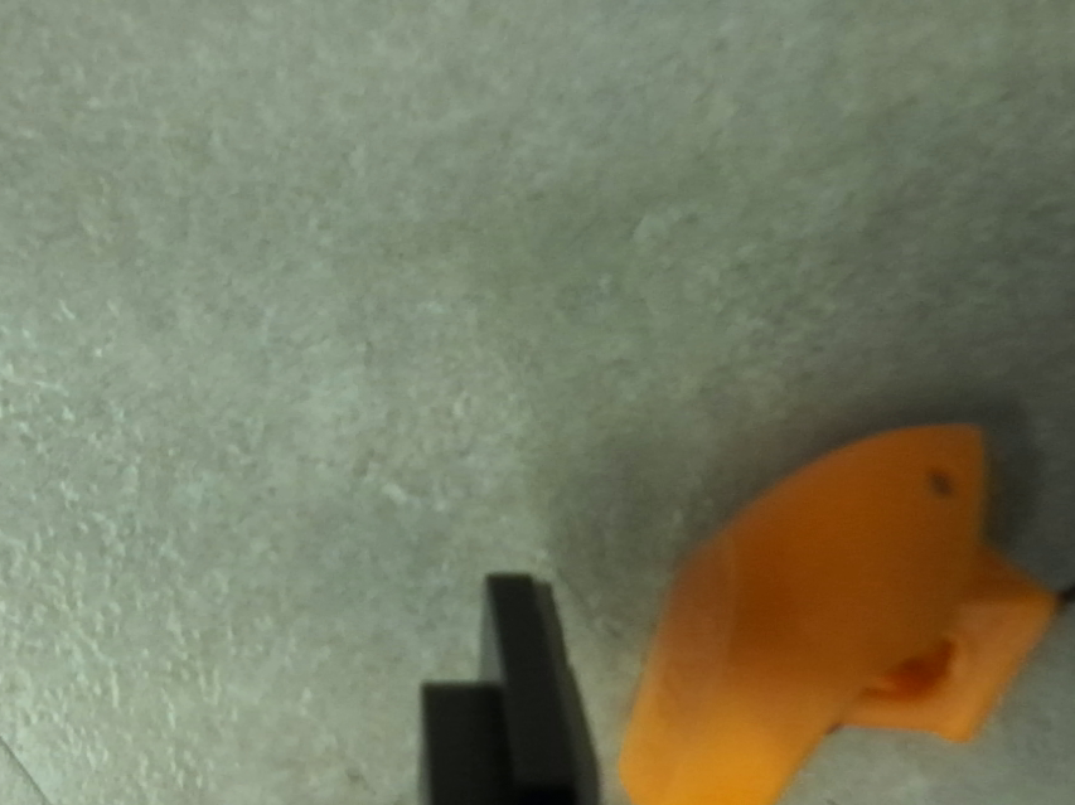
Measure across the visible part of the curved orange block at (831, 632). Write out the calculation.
Real size ≈ 5.1 cm
Edge pixels: (620, 753), (988, 544)
Size in the image = √((988 - 620)² + (753 - 544)²) = 423 px
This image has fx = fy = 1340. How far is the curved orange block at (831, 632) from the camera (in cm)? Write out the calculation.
Depth = focal length × real size / size in the image = 1340 × 5.1 / 423 = 16.2 cm
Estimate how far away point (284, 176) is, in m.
0.160
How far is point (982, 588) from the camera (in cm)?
15.7
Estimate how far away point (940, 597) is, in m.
0.149
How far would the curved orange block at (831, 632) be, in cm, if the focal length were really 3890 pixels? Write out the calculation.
Depth = focal length × real size / size in the image = 3890 × 5.1 / 423 = 46.9 cm
